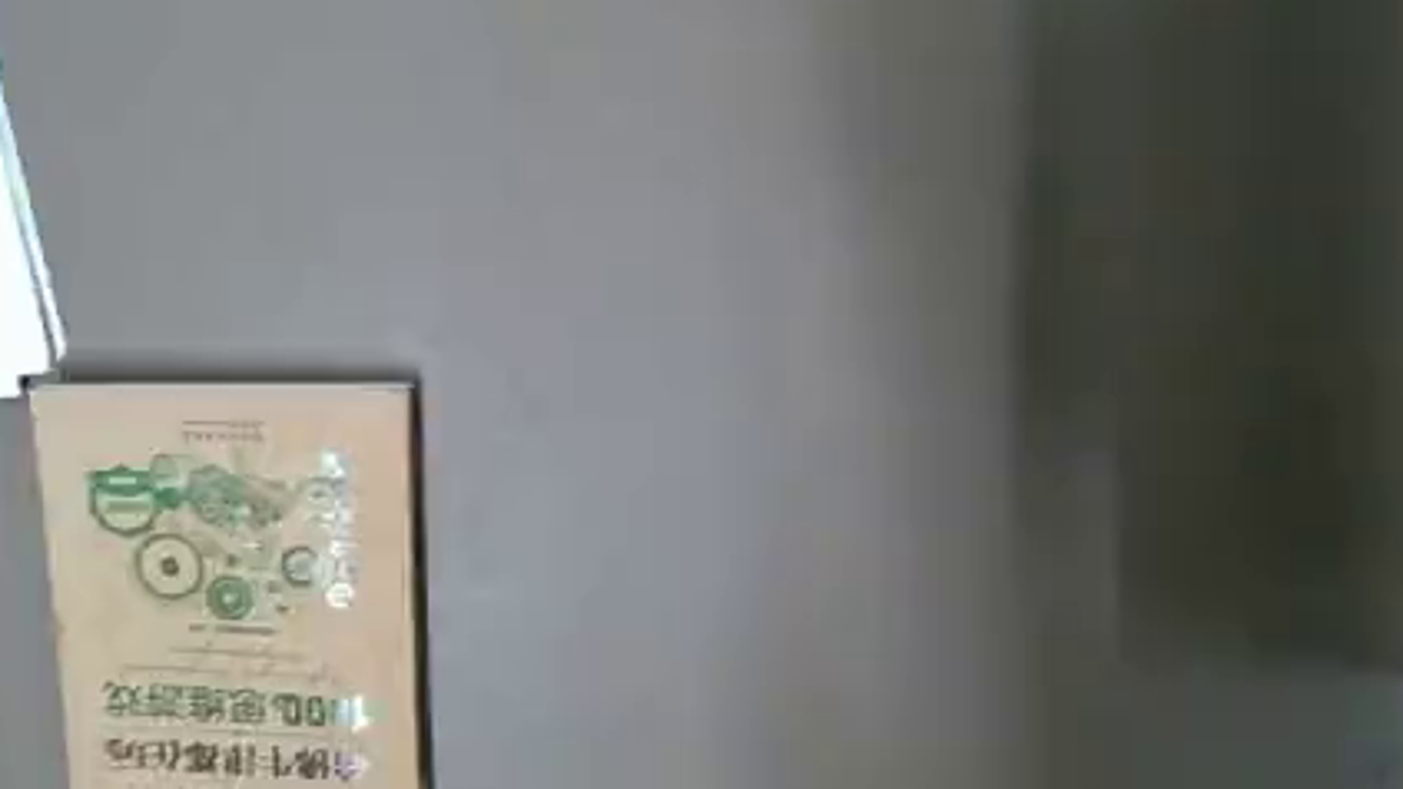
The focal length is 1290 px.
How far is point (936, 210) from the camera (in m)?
0.557
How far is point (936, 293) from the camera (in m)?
0.564
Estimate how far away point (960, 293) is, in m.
0.564
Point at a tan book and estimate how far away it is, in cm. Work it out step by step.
Location: (227, 522)
Edge pixels: (58, 627), (416, 615)
Size in the image = √((416 − 58)² + (627 − 615)²) = 358 px
Actual size ≈ 17.3 cm
Distance = focal length × actual size / size in the image = 1290 × 17.3 / 358 = 62.3 cm
